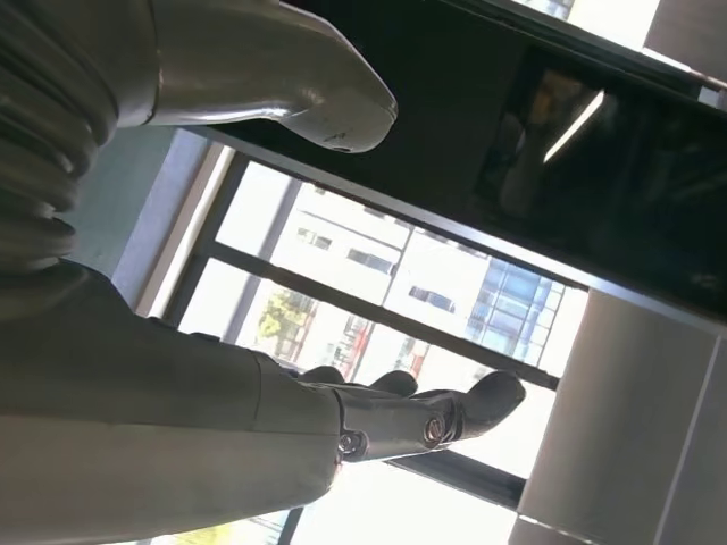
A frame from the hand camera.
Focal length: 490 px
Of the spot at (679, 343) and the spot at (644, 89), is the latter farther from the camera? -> No.
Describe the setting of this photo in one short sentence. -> It is indoors beside a bright window, with buildings visible outside.
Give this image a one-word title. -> Reaching
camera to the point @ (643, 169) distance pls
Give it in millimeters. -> Roughly 304mm.
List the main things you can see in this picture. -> A grey robotic hand, a dark glossy panel, a window with dark frames, and pale wall panels.
